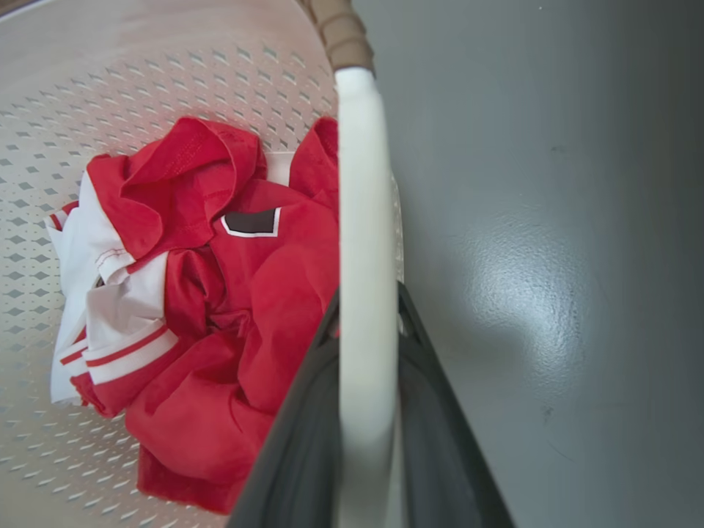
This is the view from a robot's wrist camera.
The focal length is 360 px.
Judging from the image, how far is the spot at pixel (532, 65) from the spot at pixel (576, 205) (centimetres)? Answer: 8.3cm
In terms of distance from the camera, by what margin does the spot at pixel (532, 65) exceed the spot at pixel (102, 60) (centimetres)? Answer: 4.7cm
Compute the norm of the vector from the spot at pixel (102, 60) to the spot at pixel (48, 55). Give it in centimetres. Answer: 2.1cm
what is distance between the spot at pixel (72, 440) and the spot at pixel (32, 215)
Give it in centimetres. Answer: 14.7cm
